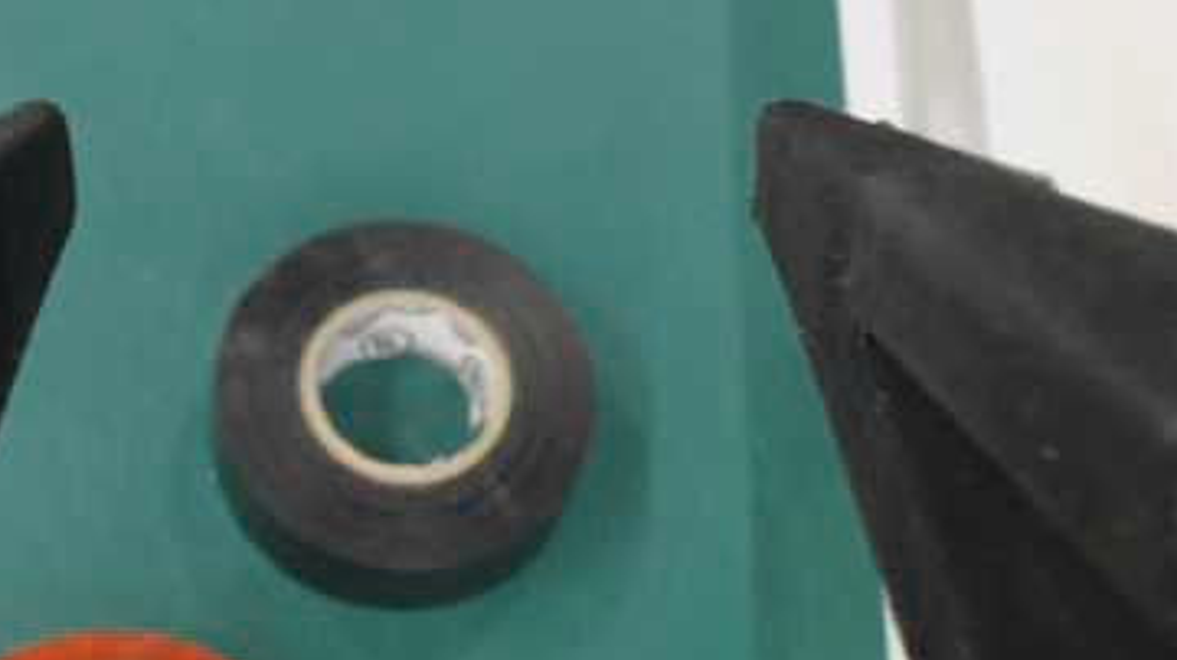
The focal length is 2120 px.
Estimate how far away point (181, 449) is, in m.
0.366
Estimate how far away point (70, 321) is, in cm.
37.7
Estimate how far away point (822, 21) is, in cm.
44.1
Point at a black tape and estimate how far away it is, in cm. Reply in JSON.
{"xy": [361, 537], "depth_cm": 34.5}
